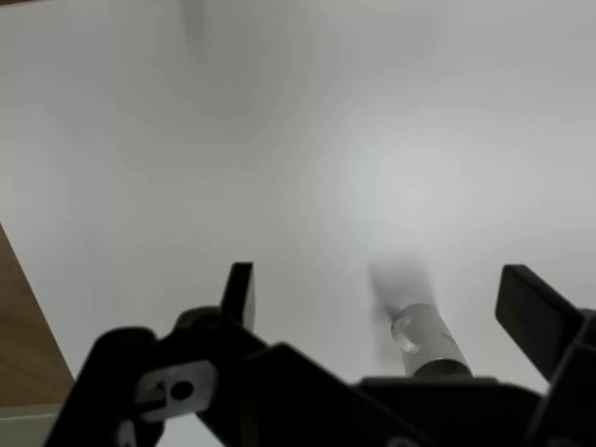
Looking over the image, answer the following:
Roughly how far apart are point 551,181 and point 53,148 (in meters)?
0.66

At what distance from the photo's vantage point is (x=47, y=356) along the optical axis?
1759 millimetres

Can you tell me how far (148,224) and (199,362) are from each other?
1.847 ft

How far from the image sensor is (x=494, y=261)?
663 millimetres

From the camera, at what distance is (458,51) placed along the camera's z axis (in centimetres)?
53.4

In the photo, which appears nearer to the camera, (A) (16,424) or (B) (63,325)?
(B) (63,325)

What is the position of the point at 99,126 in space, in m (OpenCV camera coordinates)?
(-0.252, -0.122, 0.575)

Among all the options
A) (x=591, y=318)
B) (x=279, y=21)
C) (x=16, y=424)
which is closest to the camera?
(x=591, y=318)

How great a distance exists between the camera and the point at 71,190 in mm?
619

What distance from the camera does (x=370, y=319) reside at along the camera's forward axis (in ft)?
2.33

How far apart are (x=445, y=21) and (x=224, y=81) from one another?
0.866 ft

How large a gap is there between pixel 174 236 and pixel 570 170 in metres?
0.54

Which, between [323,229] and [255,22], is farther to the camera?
[323,229]

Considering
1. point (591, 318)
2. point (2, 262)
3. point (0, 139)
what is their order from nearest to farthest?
point (591, 318)
point (0, 139)
point (2, 262)

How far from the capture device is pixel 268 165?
0.60 m

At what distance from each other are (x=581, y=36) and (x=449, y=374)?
0.43 metres

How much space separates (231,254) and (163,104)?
0.23 m

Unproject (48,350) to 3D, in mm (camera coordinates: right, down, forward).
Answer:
(-961, 490, 1746)

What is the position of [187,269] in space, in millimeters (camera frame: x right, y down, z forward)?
(-163, 68, 672)

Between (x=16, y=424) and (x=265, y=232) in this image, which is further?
(x=16, y=424)

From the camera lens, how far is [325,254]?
0.66 metres

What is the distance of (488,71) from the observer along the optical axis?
54.3 cm

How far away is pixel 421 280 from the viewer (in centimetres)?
67.7
